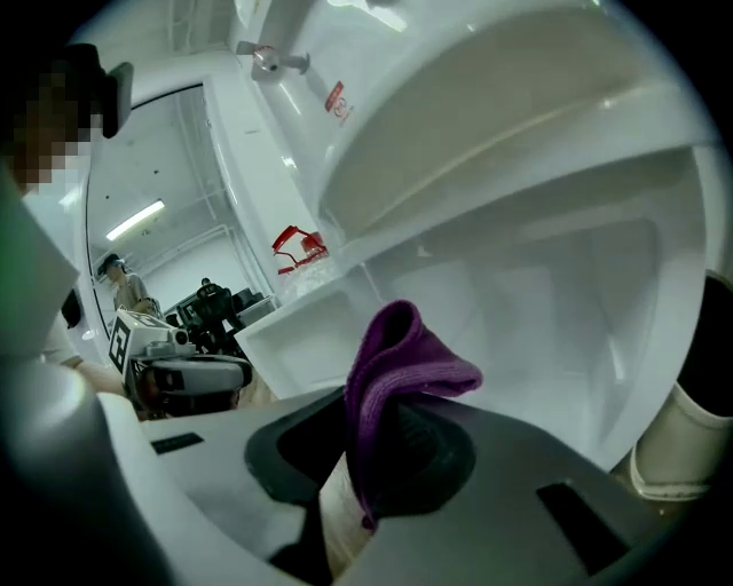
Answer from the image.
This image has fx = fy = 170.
[request] camera to the purple cloth distance pls
In millimeters, please.
[reply] 83
